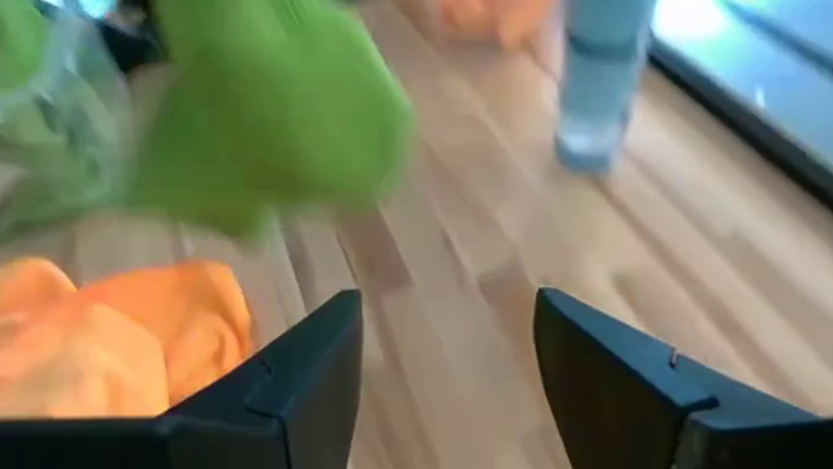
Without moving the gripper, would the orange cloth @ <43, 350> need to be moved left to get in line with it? No.
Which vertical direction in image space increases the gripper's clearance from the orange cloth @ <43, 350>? Up.
